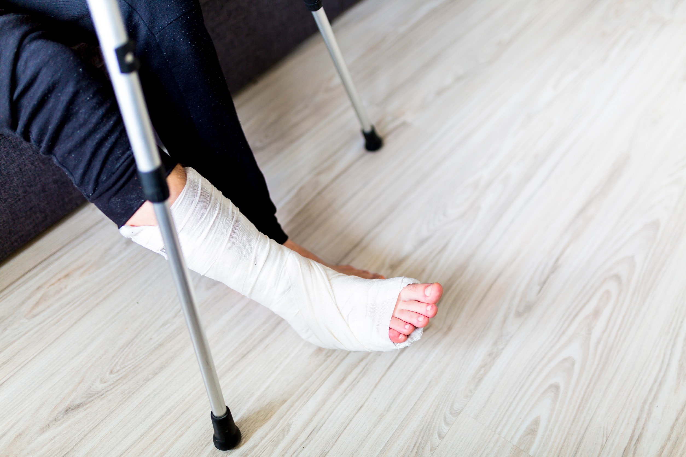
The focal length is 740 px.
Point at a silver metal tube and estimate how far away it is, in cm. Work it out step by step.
Position in the image: (189, 308)
Edges: (160, 203), (220, 415)
Apparent size = sqrt((220 - 160)**2 + (415 - 203)**2) = 220 px
Actual size ~ 27.0 cm
Distance from the camera = focal length * actual size / apparent size = 740 * 27.0 / 220 = 90.8 cm
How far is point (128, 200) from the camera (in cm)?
99.8
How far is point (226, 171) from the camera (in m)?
1.127
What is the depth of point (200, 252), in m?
1.020
